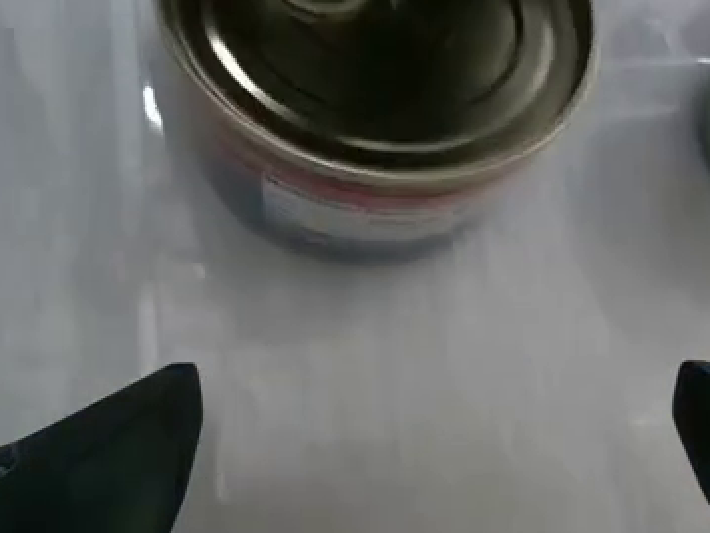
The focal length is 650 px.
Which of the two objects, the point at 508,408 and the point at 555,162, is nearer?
the point at 508,408

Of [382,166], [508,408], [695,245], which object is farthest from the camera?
[695,245]

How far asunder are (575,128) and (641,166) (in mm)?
20

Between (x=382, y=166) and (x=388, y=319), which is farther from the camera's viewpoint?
(x=388, y=319)

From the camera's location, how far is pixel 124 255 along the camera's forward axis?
0.467 feet

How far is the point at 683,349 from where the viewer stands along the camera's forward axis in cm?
15.0

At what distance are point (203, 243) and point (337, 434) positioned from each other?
51 millimetres

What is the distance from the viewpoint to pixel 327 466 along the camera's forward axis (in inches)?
5.08

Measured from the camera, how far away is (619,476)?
0.135 m

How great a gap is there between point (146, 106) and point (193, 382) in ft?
0.269

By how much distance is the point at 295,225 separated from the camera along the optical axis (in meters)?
0.144

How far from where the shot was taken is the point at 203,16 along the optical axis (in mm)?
122

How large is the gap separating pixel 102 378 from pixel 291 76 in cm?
7.0

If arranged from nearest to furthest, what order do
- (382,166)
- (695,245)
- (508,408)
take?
1. (382,166)
2. (508,408)
3. (695,245)

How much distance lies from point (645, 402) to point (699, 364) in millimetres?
47

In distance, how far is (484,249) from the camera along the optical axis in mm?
154

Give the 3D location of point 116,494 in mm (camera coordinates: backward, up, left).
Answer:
(-78, -28, 29)

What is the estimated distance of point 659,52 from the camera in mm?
188

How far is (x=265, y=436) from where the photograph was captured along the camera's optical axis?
0.130 m

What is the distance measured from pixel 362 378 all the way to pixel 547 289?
50mm

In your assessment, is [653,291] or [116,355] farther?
[653,291]

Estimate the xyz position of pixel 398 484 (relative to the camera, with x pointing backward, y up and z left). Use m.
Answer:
(-0.129, -0.044, -0.009)

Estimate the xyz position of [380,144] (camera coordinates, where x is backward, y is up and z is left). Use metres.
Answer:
(-0.118, 0.022, -0.005)
